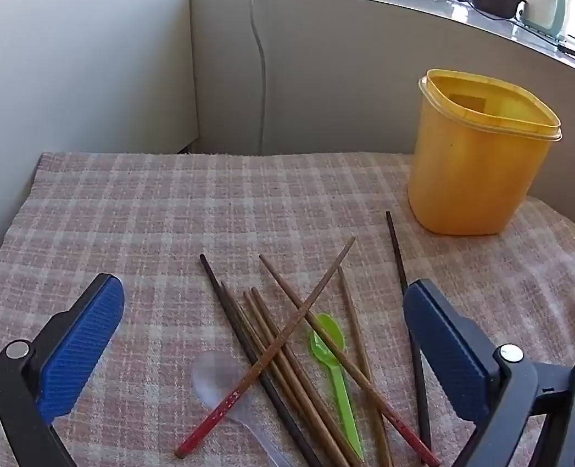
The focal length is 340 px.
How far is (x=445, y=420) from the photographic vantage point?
7.73 inches

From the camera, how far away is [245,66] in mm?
513

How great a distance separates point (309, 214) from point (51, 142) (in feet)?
1.117

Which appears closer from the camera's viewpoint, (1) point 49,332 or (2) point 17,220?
(1) point 49,332

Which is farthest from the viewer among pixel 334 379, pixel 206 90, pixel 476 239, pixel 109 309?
pixel 206 90

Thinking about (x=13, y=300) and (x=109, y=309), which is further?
(x=13, y=300)

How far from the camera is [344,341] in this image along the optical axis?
0.792ft

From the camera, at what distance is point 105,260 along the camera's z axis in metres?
0.268

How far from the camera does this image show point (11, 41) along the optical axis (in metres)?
0.231

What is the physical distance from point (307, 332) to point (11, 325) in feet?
0.803

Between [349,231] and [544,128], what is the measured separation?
21.0 cm

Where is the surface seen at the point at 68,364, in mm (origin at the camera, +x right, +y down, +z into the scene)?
(-52, 35, 66)

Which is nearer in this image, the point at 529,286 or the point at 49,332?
the point at 49,332

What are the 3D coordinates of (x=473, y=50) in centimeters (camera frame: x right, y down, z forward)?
(25.6, -23.2, 35.4)

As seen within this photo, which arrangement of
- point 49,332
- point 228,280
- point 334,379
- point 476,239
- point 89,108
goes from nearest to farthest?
point 49,332 → point 334,379 → point 228,280 → point 476,239 → point 89,108

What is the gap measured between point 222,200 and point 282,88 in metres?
0.276

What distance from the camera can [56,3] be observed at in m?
0.257

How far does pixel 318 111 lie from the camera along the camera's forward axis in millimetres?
516

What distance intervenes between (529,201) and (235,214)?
376mm

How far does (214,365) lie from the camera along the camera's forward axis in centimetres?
22.0

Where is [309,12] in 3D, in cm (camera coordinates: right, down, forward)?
(3.8, -31.7, 41.3)

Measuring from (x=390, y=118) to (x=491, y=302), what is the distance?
315 mm

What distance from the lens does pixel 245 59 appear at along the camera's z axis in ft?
1.660
